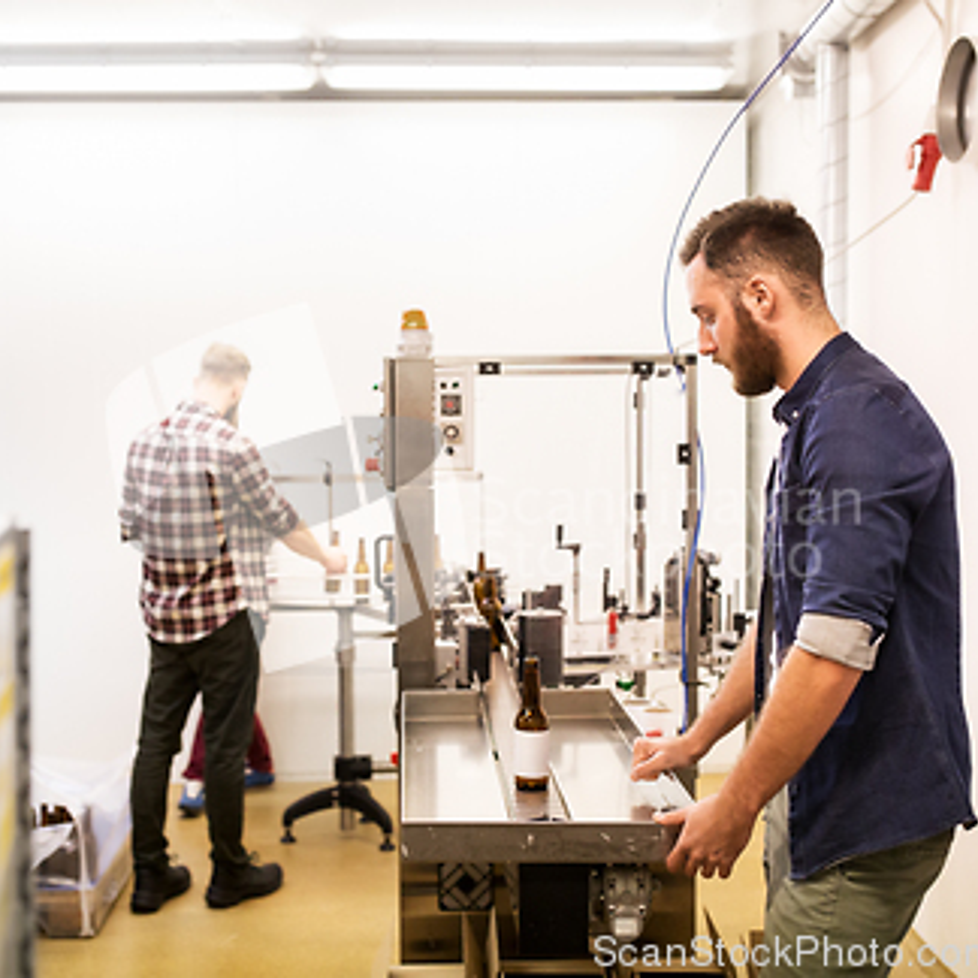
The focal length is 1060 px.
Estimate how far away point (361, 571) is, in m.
3.713
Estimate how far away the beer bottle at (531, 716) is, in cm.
172.3
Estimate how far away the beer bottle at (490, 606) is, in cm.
244.5
